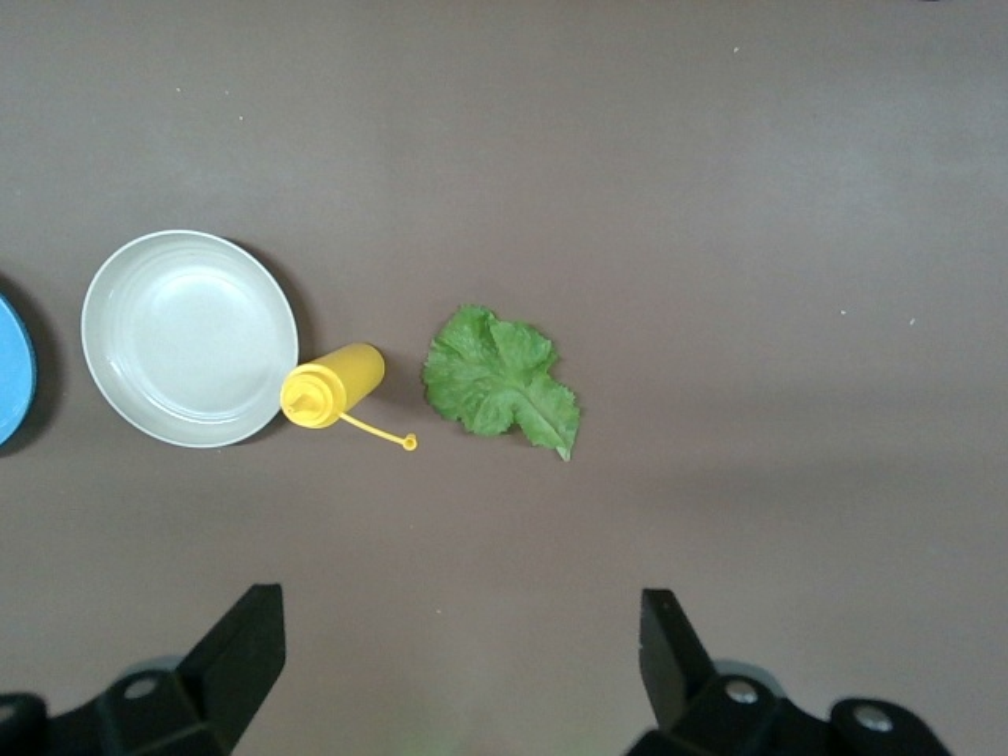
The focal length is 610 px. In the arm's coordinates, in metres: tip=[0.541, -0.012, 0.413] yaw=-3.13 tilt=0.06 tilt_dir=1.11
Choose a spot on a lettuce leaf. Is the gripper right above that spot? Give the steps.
Lettuce leaf: pixel (489, 381)
Where the gripper would land: (503, 372)
Offset right in the image ≈ -0.013 m
Offset up in the image ≈ -0.009 m
Image right, in the arm's axes = (cos(yaw), sin(yaw)) = (cos(-3.13), sin(-3.13)) = (-1.000, -0.012)
Image up, in the arm's axes = (-sin(yaw), cos(yaw)) = (0.012, -1.000)
Move = offset right × image right + offset up × image up = -0.013 × (-1.000, -0.012) + (-0.009) × (0.012, -1.000) = (0.013, 0.009) m
Goal = tip + move = (0.541, -0.012) + (0.013, 0.009) = (0.554, -0.003) m
Length of the move = √(0.013² + 0.009²) = 0.016 m
Lined up (within 0.02 m)? 0.016 < 0.02, so yes
